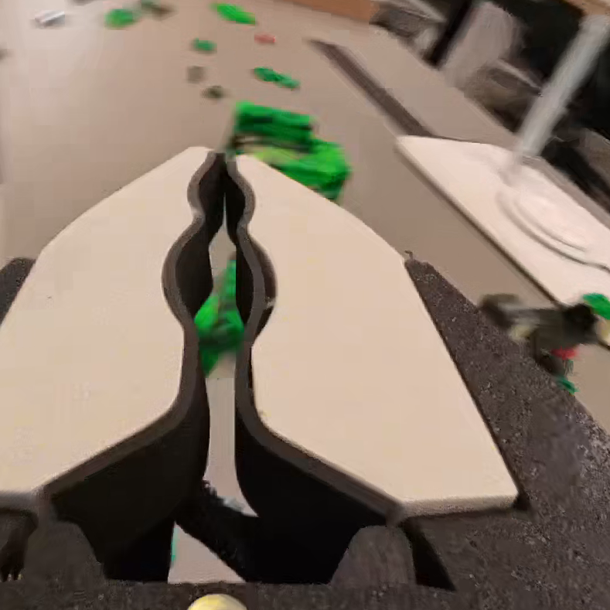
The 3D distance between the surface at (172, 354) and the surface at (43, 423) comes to 1.7 centimetres.
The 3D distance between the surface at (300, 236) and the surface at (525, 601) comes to 5.5 centimetres.
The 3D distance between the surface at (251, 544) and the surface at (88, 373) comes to 13.2 centimetres.
